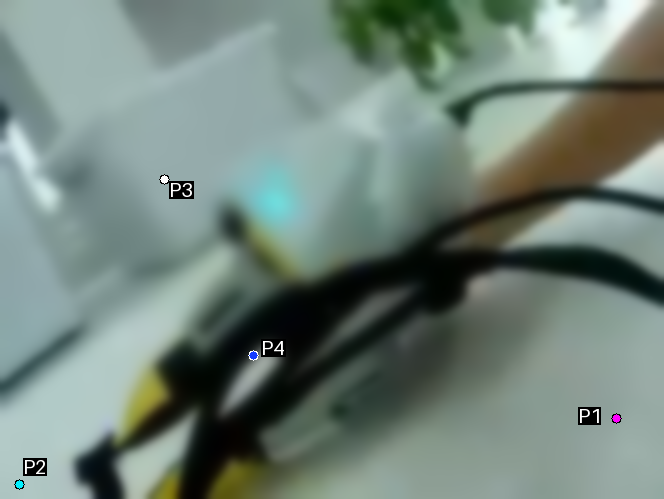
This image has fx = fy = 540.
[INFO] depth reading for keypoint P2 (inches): 12.4
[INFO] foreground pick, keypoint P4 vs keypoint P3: keypoint P4
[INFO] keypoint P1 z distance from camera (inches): 6.4
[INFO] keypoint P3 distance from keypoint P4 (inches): 20.7
